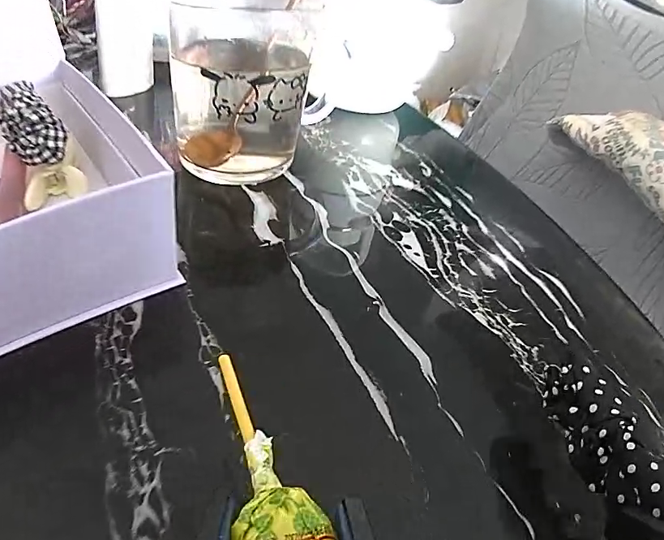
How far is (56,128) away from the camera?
233 mm

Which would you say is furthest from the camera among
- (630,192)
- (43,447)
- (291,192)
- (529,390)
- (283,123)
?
(630,192)

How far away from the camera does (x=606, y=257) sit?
44.2 cm

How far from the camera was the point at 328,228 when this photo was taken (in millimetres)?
272

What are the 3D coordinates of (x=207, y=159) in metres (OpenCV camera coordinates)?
(-0.070, -0.066, 0.278)

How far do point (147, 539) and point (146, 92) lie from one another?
1.261 ft

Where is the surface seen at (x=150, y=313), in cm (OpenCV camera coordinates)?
(-7.8, 1.7, 20.4)

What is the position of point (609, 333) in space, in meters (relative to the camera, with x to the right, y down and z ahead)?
(0.160, 0.028, 0.254)

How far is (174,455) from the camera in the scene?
0.509ft

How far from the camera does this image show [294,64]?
0.818ft

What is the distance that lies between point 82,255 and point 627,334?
11.29 inches

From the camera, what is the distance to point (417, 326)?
225 millimetres

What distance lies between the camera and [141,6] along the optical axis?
35.9 cm

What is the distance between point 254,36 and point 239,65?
17mm

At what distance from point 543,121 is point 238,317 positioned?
458 millimetres

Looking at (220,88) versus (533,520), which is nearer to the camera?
(533,520)

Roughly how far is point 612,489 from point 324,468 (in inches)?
4.06

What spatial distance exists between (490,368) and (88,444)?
6.69 inches

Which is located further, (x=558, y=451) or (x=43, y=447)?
(x=558, y=451)

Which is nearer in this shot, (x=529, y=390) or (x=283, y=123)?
(x=529, y=390)

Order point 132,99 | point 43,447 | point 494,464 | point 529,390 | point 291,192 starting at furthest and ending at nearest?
1. point 132,99
2. point 291,192
3. point 529,390
4. point 494,464
5. point 43,447

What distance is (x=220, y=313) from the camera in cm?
21.0

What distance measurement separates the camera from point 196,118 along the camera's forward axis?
260mm
